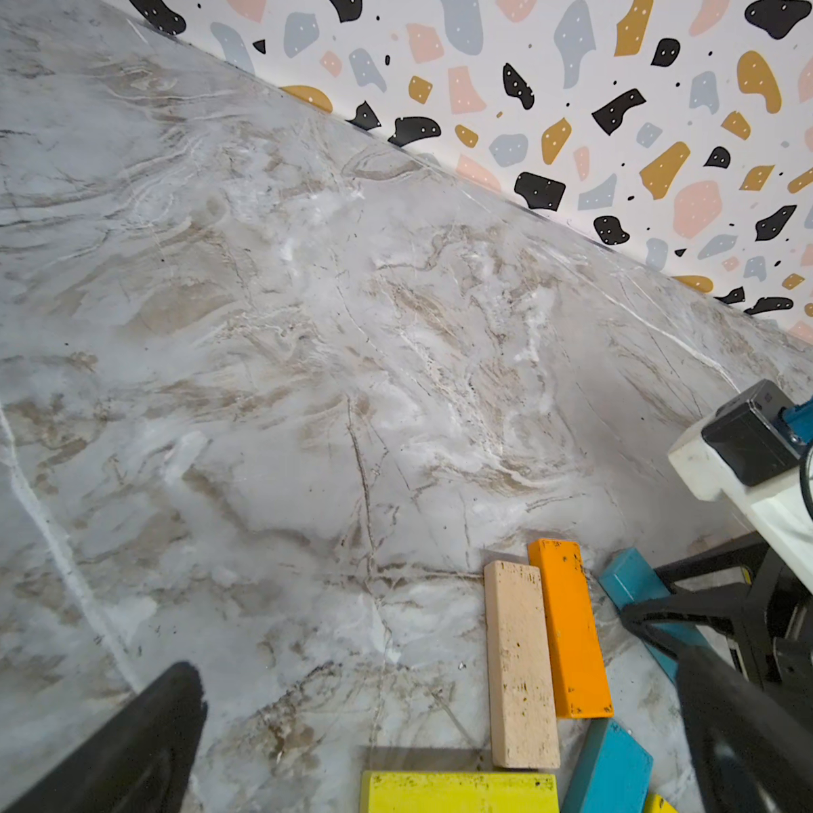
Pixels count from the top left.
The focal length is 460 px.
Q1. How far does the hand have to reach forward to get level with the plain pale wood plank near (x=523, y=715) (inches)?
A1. approximately 2.9 inches

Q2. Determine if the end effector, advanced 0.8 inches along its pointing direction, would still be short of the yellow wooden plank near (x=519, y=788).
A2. yes

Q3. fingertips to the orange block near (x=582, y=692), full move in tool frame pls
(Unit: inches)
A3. right by 3.2 inches, down by 5.3 inches, forward by 3.5 inches

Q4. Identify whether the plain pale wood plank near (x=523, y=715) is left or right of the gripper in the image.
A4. right

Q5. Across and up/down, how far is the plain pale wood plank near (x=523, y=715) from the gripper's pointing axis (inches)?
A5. right by 1.9 inches, down by 5.1 inches

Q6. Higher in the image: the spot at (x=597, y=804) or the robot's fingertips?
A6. the robot's fingertips

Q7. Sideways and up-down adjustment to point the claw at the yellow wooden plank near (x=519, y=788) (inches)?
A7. right by 1.7 inches, down by 5.5 inches

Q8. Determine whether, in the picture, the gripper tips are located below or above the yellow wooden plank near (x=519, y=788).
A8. above

